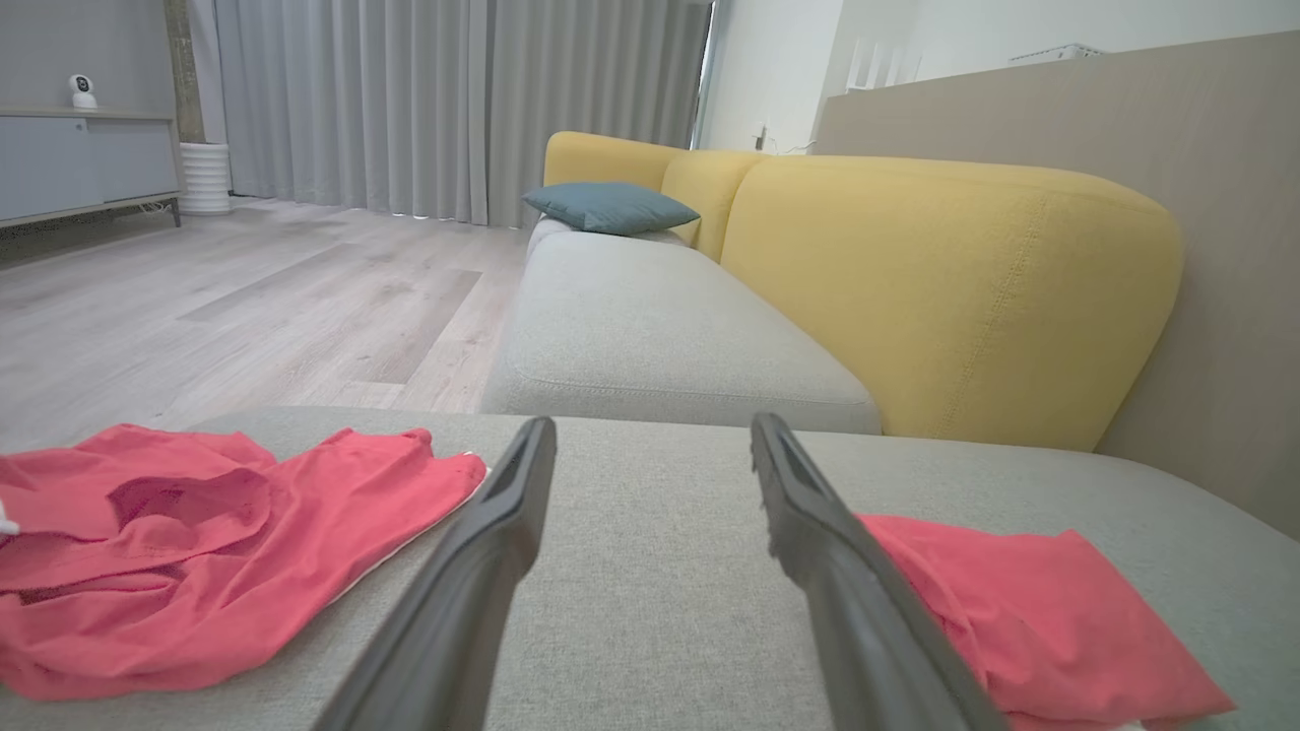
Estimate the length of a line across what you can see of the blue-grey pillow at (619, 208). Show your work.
Actual span ≈ 64.9 cm
Opposite edges: (523, 198), (698, 217)
Span in the image = √((698 - 523)² + (217 - 198)²) = 176 px
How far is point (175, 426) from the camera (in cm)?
93.7
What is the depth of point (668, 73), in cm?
331.7
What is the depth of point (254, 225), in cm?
249.5
